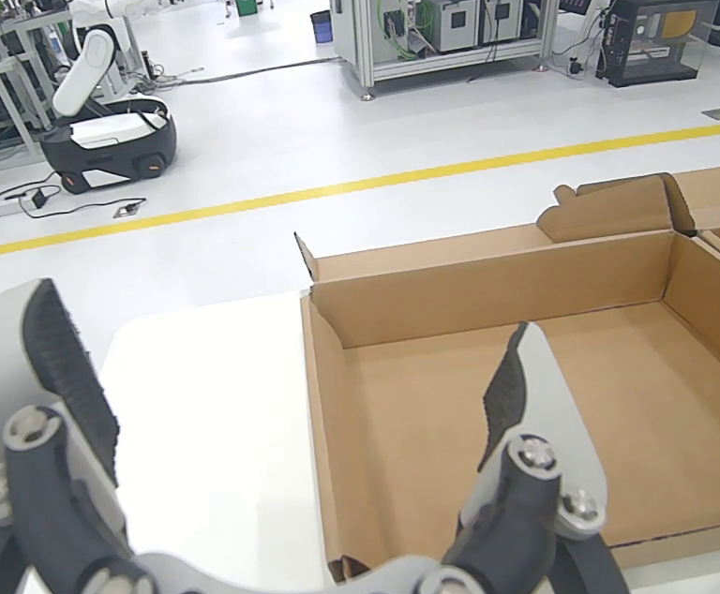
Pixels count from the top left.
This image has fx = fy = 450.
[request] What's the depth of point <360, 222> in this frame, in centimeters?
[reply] It's roughly 185.4 centimeters from the lens.
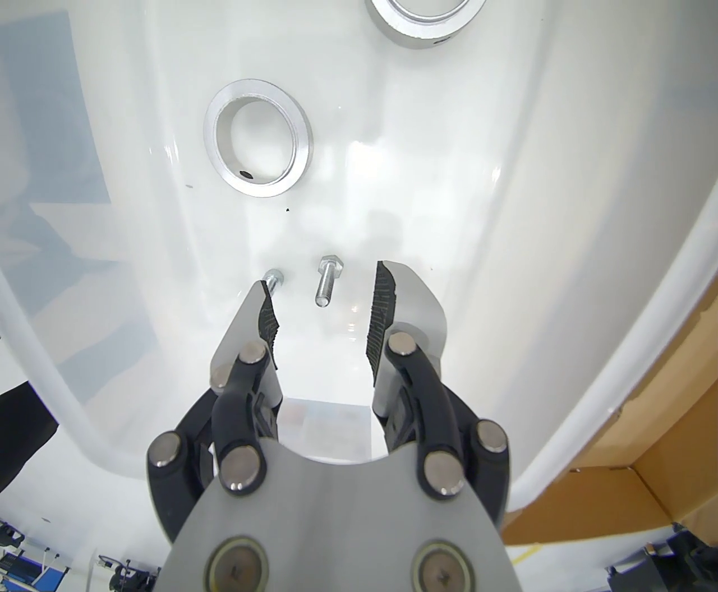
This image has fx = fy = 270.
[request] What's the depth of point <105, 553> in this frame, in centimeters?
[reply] It's roughly 284.9 centimeters from the lens.
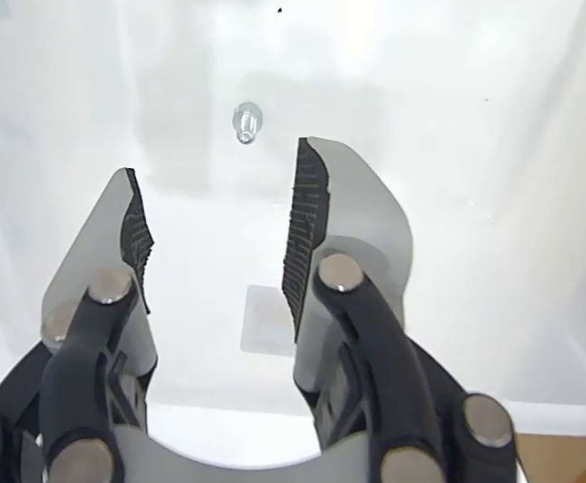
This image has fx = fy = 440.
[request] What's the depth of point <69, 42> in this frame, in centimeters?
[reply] It's roughly 15.8 centimeters from the lens.
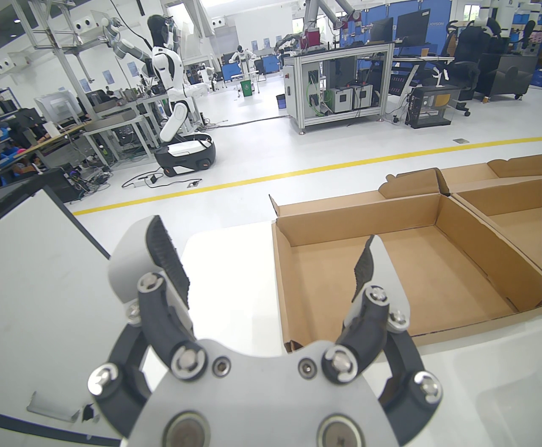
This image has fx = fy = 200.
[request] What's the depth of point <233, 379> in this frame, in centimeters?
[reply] It's roughly 5.5 centimeters from the lens.
